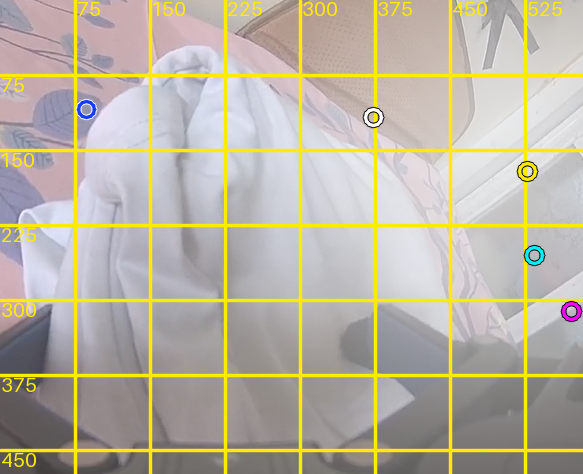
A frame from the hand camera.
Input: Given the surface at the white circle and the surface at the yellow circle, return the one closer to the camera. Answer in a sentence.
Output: The nearer one is the surface at the white circle.
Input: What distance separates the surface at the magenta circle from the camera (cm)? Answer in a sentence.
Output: I'd say 62.4 centimeters.
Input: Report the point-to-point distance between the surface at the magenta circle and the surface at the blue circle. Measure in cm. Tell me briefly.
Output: approx 68.8 centimeters
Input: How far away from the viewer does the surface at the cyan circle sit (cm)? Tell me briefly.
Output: 71.3 centimeters or so.
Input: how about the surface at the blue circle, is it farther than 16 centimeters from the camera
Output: yes
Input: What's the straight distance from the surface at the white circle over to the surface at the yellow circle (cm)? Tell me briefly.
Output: Around 33.8 centimeters.
